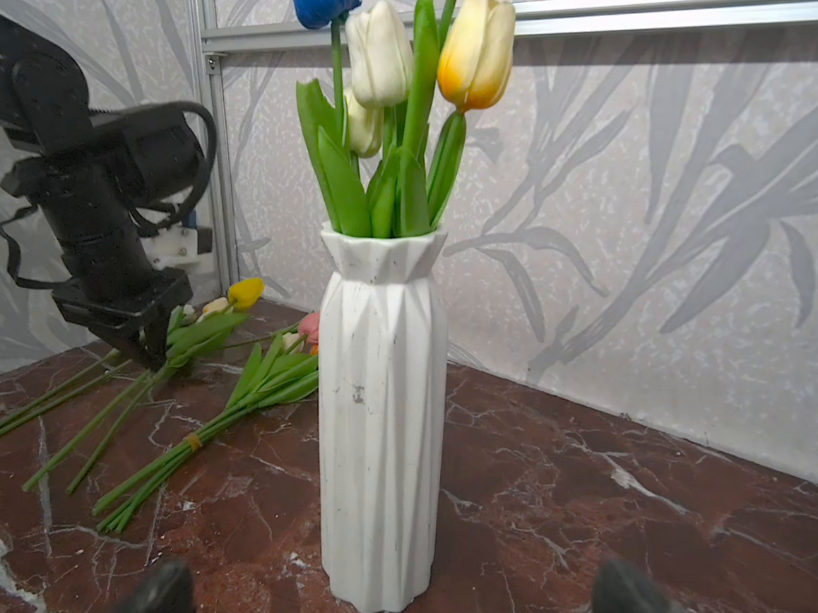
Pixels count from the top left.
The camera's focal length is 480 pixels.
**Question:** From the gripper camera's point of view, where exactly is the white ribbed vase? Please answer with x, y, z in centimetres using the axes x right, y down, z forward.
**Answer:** (-0.2, 0.5, 26.6)

